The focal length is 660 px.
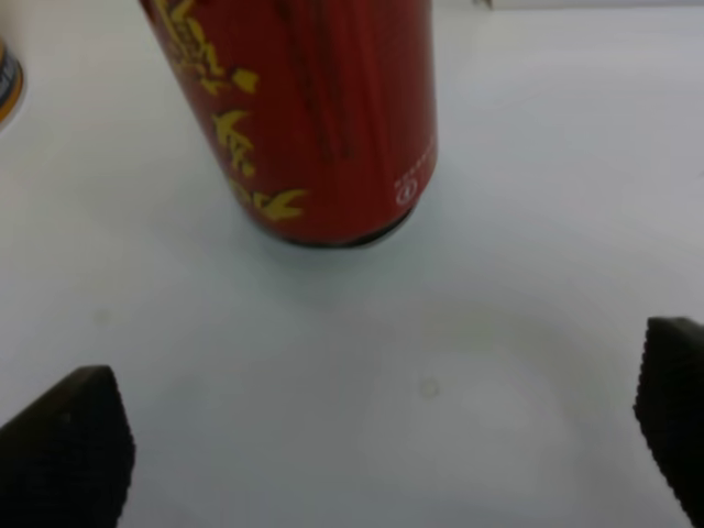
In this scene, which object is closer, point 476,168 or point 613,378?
point 613,378

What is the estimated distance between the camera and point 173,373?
16.2 centimetres

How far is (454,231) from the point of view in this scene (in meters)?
0.174

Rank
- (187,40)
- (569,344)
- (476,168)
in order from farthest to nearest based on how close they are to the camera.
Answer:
(476,168)
(569,344)
(187,40)

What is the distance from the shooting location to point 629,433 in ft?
0.449

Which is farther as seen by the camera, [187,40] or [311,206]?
[311,206]

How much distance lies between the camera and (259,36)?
4.66 inches

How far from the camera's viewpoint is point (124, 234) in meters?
0.194

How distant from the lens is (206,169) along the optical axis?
0.676 feet

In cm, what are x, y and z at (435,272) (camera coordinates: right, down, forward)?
(2.2, 0.1, 16.7)

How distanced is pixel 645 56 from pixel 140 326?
16.7 centimetres

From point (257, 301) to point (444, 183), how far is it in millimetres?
62

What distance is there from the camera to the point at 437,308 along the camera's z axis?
0.161 m

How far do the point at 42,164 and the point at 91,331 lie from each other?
7.8 cm

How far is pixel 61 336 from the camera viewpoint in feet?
0.573

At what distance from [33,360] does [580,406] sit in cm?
13.3

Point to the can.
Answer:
(303,110)

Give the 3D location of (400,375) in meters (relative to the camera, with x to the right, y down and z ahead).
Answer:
(0.012, 0.025, 0.152)
